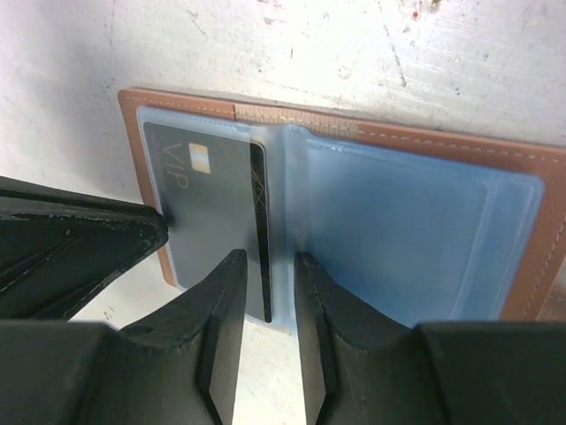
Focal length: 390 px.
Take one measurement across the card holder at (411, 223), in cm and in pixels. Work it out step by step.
Actual span ≈ 13.5 cm
Edges: (158, 200), (514, 275)
Span in the image = √((514 − 158)² + (275 − 200)²) = 364 px
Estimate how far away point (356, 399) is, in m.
0.056
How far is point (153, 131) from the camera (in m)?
0.151
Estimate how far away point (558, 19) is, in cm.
8.1
